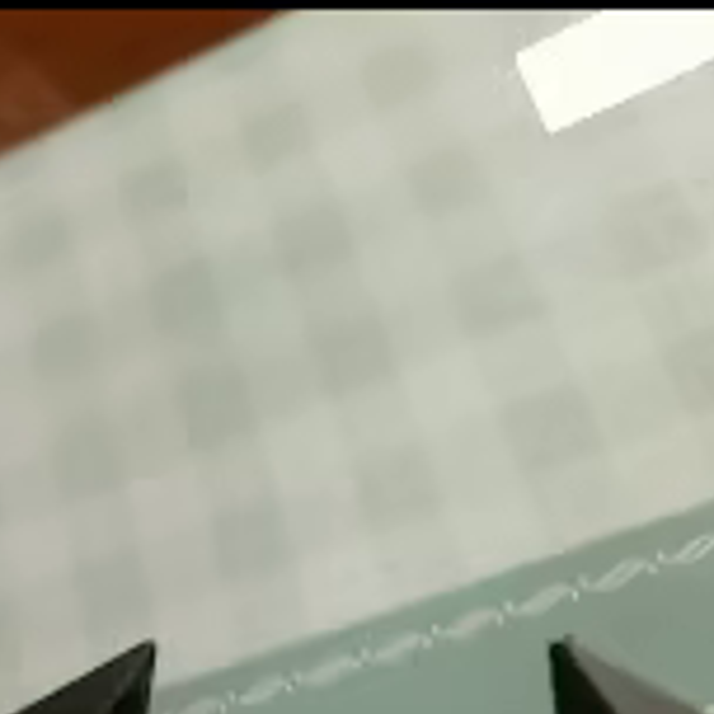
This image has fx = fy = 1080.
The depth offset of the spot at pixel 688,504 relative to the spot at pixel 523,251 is -7.5 cm.
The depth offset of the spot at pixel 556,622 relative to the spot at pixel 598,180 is -7.9 cm.
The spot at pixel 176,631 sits 53.4 cm from the camera.
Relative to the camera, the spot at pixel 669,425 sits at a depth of 50.0 cm.
